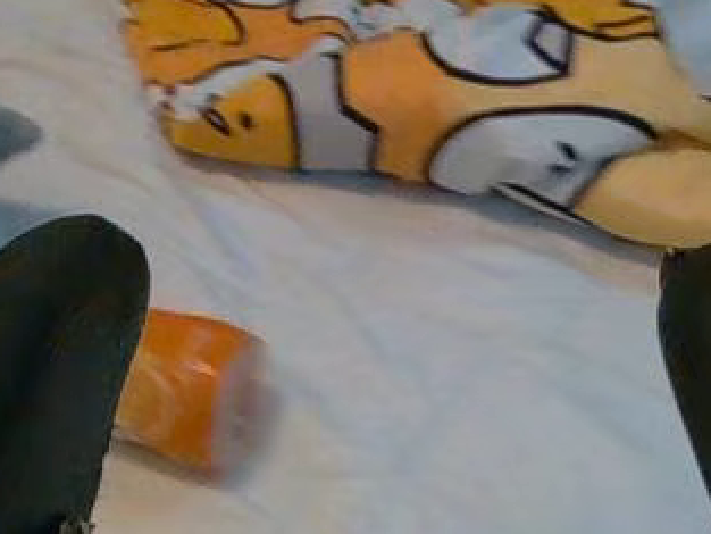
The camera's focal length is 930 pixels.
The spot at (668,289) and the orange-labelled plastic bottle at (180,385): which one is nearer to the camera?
the spot at (668,289)
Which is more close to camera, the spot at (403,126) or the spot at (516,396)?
the spot at (516,396)
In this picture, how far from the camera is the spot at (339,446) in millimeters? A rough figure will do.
381mm
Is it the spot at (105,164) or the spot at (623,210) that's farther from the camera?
the spot at (105,164)
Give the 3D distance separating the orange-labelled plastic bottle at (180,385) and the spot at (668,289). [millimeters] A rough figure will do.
263mm
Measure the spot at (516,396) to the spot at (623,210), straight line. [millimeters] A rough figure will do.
118mm
